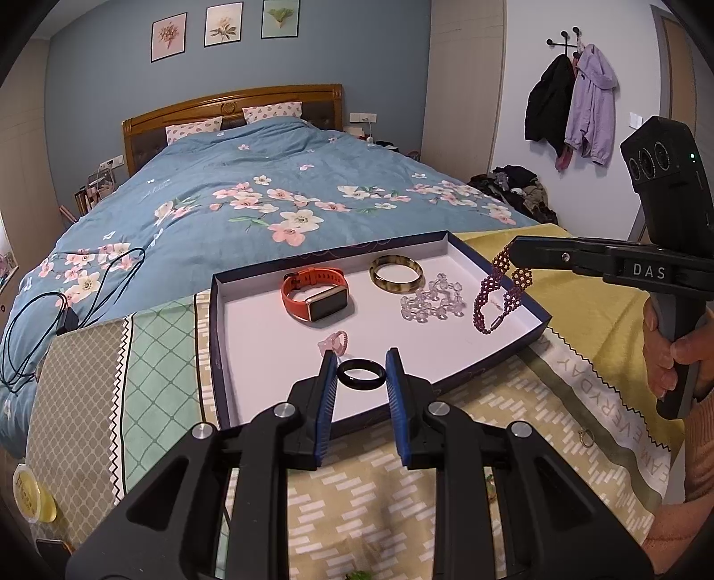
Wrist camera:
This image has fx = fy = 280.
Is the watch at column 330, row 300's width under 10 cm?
Yes
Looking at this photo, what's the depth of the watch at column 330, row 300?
Approx. 9.9 in
